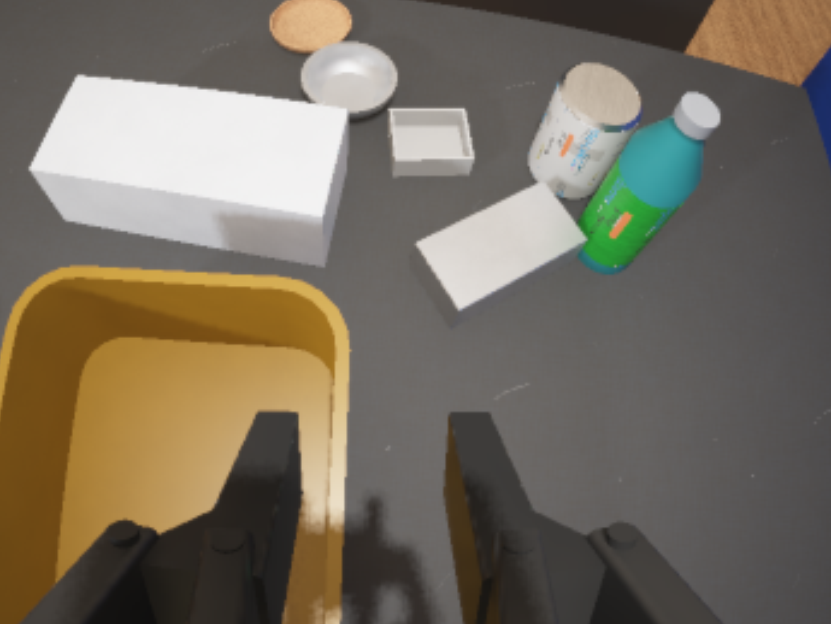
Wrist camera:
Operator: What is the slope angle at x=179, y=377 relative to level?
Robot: 0 degrees.
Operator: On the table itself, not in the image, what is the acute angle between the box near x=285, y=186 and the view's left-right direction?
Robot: 8 degrees.
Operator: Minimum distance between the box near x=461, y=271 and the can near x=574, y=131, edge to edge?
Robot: 21 mm.
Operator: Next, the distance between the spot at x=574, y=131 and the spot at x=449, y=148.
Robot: 130 mm.
